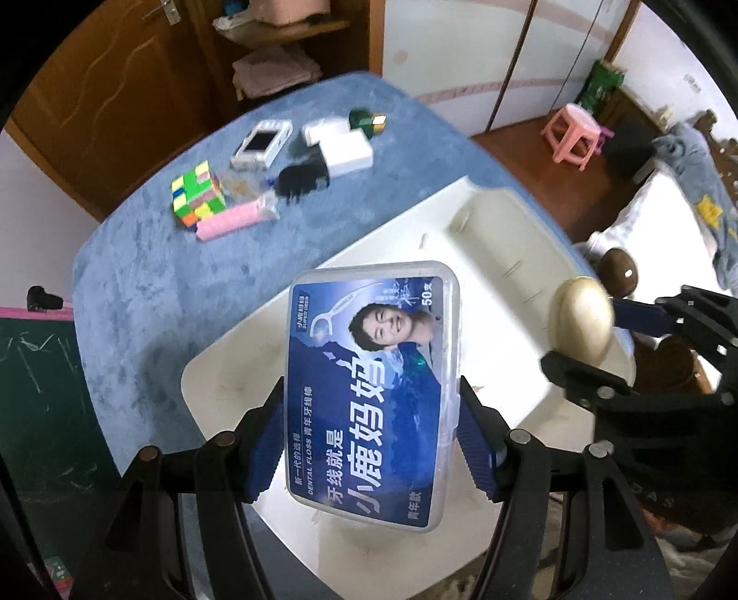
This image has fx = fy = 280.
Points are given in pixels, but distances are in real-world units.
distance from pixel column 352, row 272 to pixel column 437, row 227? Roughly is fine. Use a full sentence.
Pixel column 352, row 272 and pixel column 437, row 227 sit about 19 cm from each other.

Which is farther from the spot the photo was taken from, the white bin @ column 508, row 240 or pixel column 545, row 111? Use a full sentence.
Of the pair the white bin @ column 508, row 240 and pixel column 545, row 111, the one farther out is pixel column 545, row 111.

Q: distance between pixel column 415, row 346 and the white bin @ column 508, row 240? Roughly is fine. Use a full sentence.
The Euclidean distance from pixel column 415, row 346 to the white bin @ column 508, row 240 measures 22 cm.

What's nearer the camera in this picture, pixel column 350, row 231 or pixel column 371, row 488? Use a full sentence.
Of the two, pixel column 350, row 231 and pixel column 371, row 488, the one nearest the camera is pixel column 371, row 488.

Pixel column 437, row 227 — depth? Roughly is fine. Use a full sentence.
In this image, the depth of pixel column 437, row 227 is roughly 26 cm.

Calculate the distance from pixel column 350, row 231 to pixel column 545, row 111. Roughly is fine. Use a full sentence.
The distance from pixel column 350, row 231 to pixel column 545, row 111 is 196 cm.

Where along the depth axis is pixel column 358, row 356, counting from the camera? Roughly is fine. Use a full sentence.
By my estimate, pixel column 358, row 356 is 9 cm from the camera.

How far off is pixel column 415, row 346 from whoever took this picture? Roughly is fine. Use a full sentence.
Looking through the camera, pixel column 415, row 346 is about 8 cm away.

